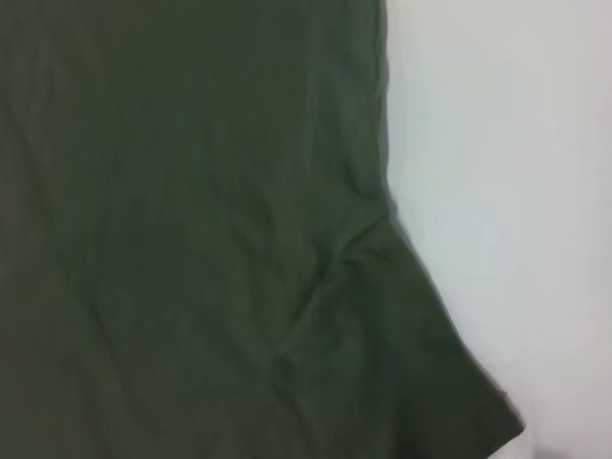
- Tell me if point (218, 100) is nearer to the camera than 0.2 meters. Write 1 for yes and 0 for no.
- 0
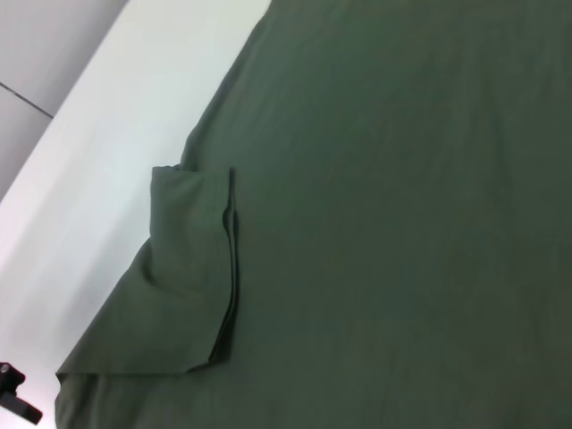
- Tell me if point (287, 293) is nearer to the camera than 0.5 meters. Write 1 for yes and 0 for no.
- 1
